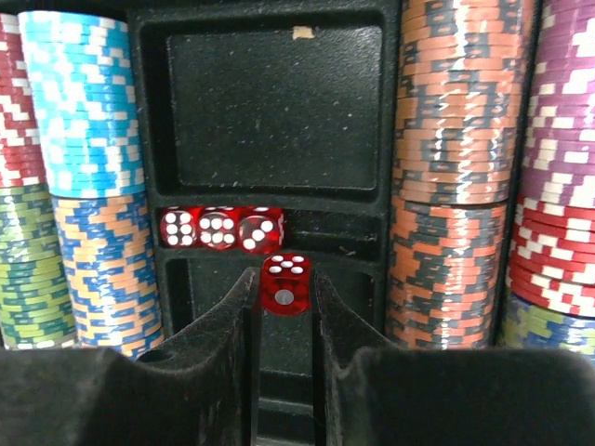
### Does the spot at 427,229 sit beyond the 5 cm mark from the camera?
Yep

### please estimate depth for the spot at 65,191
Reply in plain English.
15.9 cm or so.

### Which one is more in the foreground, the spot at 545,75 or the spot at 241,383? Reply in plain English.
That would be the spot at 241,383.

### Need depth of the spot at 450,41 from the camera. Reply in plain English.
Close to 11.7 cm.

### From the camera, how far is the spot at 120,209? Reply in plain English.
About 16.6 cm.

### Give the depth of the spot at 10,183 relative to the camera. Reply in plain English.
16.9 cm or so.

